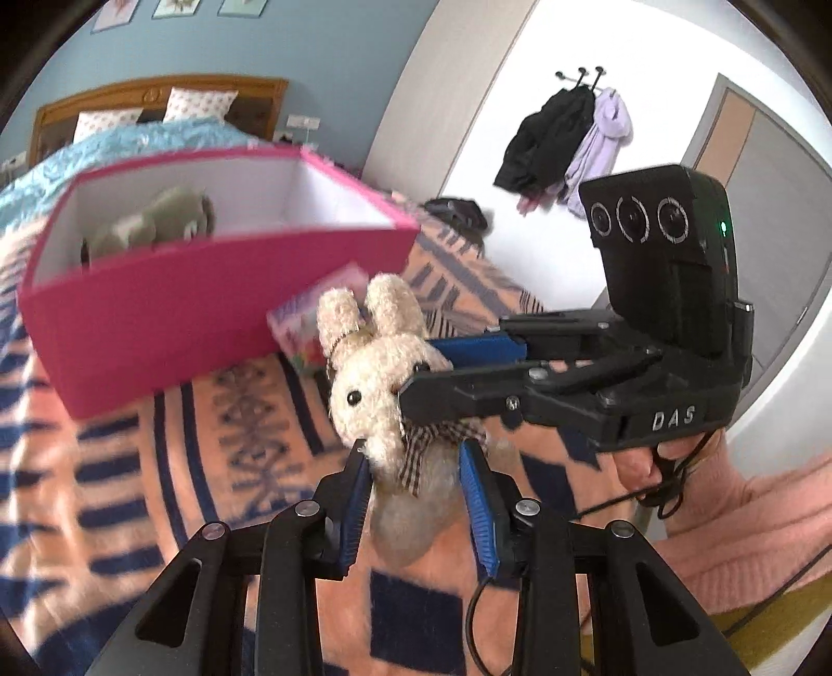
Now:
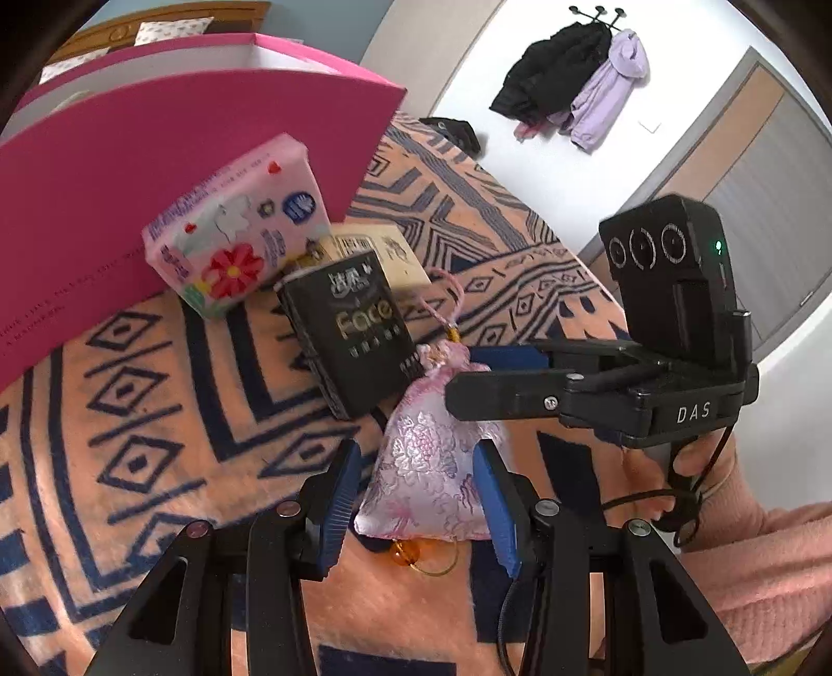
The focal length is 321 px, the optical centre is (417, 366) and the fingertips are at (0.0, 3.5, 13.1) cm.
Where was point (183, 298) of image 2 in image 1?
[290, 361]
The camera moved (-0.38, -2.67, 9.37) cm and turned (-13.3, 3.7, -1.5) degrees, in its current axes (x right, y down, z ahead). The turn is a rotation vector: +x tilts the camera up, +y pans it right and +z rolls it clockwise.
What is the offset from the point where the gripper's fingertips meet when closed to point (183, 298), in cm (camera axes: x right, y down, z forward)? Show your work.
Same point in image 1: (290, 361)
Lens distortion: too large to triangulate
Depth: about 10.2 cm
Right of the camera: about -9.4 cm
Down from the camera: about -2.8 cm
From the fingertips = (right, down, depth) - fingertips = (-9.4, -2.8, 10.2) - (0.0, 3.5, 13.1) = (-9.4, -6.3, -2.9) cm
Between the fingers? no
